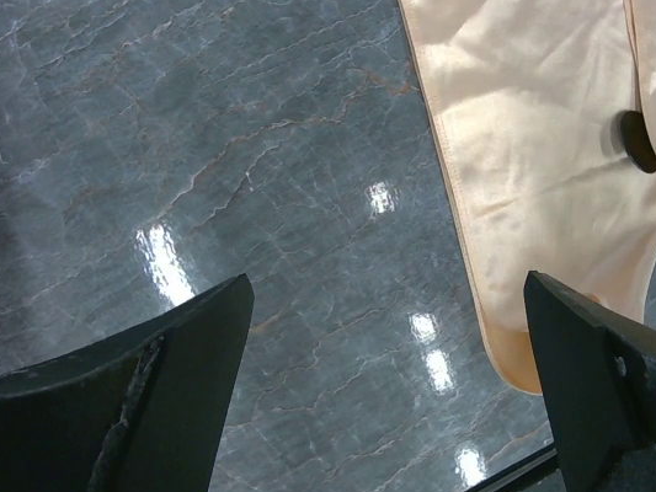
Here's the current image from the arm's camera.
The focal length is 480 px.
Is the gripper lined up with the cloth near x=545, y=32 to within 2 inches? Answer in JSON. -> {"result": false}
How far is it, along the gripper's heading, from the fingertips to the cloth? (Unit: inches) Answer in JSON. -> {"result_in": 9.9}
